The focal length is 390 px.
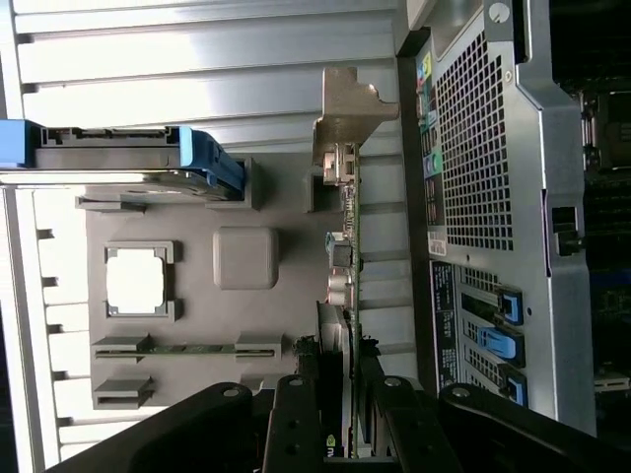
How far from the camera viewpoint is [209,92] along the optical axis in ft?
1.04

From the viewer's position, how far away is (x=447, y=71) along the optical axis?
24.3 cm

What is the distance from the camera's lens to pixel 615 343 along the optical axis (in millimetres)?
309

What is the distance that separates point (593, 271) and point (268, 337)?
0.27m

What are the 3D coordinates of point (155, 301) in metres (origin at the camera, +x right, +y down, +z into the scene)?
(-0.124, 0.047, 0.301)

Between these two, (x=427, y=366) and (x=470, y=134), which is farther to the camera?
(x=427, y=366)

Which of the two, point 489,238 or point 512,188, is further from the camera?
point 489,238

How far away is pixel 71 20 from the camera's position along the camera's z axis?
0.32 meters

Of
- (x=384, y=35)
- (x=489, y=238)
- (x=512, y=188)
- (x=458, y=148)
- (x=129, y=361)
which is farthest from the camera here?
(x=384, y=35)

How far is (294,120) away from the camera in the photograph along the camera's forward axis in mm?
319

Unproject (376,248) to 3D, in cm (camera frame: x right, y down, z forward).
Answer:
(5.1, 0.6, 32.3)

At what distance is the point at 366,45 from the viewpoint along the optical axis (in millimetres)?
316

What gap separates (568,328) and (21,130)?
240 mm

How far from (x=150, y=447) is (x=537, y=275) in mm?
156

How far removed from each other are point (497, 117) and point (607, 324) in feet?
0.76

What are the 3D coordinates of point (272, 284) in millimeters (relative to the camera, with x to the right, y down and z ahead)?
(-19, 20, 180)

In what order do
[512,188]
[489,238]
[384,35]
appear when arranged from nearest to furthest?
[512,188] < [489,238] < [384,35]

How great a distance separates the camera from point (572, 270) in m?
0.15

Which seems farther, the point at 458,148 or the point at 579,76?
the point at 579,76

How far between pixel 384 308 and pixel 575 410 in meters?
0.17

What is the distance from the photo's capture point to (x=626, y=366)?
310 millimetres

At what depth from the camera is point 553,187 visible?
0.15 metres

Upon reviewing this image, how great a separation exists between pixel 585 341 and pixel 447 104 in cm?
16.1
